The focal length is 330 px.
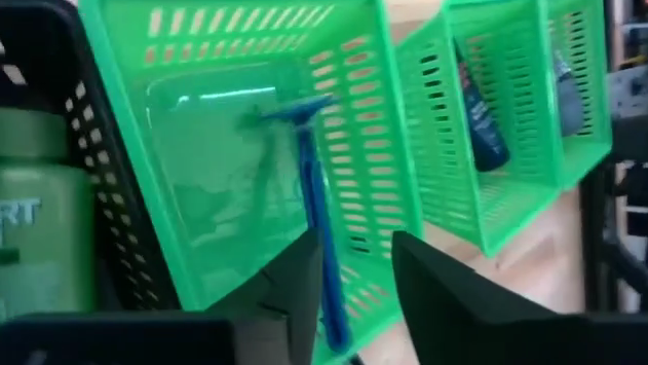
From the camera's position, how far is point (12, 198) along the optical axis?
9.9cm

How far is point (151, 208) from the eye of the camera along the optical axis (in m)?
0.10

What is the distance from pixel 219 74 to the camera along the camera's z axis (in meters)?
0.16

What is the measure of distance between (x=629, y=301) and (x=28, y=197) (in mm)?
674

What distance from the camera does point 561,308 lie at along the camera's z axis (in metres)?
0.42

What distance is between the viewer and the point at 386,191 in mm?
170

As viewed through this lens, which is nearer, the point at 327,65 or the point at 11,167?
the point at 11,167

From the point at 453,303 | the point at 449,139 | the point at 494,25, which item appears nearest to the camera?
the point at 453,303

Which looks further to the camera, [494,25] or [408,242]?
[494,25]

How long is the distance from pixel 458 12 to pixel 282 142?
12.7cm

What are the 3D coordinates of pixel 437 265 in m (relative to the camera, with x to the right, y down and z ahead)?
(0.027, 0.020, 0.077)

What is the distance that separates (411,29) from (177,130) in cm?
17.7

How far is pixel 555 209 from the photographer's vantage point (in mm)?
399

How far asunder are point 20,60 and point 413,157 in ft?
0.67

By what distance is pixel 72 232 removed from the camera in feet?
0.36

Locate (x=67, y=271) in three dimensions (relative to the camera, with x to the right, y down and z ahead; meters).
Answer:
(-0.084, 0.029, 0.108)

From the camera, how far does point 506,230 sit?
8.70 inches

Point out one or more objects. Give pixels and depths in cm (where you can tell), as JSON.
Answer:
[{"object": "green tray", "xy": [366, 151], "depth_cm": 17.2}, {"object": "blue T-shaped razor", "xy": [309, 204]}]
